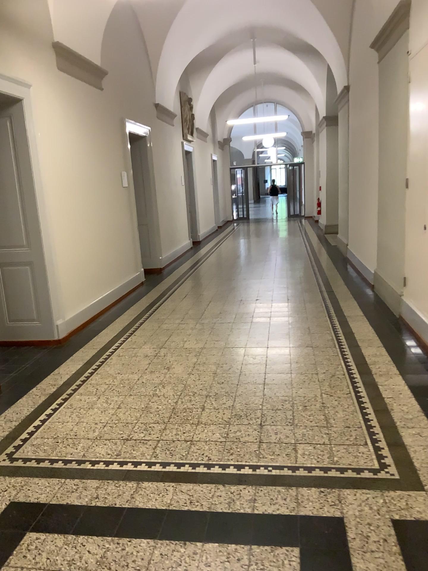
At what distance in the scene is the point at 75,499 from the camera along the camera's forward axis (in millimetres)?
2322

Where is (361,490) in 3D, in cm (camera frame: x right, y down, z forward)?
(70, 99, 227)

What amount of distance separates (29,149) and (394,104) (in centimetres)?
363

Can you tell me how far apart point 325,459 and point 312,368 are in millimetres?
1273

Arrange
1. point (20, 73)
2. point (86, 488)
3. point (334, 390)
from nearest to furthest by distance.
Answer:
point (86, 488), point (334, 390), point (20, 73)

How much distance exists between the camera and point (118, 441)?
2.84 metres

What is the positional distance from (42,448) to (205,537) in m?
1.27

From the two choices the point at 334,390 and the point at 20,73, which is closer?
the point at 334,390

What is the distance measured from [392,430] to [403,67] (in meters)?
3.52

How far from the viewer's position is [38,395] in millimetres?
3578

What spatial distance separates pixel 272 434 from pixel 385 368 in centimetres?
130

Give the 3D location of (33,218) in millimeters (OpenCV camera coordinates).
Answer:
(-1728, -621, 4516)

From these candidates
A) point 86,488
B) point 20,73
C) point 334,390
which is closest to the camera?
point 86,488

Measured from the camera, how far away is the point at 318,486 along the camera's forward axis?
2.32 metres

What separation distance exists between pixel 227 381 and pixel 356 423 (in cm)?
107

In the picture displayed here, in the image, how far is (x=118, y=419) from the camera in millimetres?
3115

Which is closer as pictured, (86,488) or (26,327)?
(86,488)

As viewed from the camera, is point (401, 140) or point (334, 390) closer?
point (334, 390)

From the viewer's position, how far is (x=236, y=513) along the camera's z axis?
2.17m

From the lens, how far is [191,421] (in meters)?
3.03

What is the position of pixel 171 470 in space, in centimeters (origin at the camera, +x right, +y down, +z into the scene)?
(-23, 99, 252)

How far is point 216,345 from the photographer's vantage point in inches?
174

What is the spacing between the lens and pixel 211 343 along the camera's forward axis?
14.7ft
